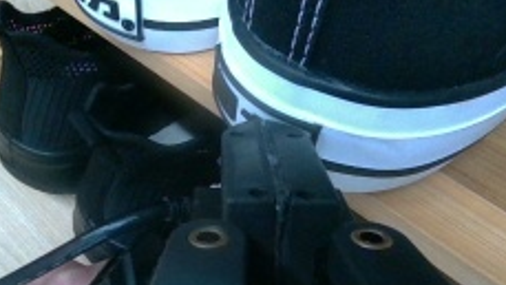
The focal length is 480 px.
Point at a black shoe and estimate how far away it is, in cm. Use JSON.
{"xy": [60, 60], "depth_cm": 25.9}
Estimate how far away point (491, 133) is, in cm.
14.0
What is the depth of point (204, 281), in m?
0.07
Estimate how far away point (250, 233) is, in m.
0.08
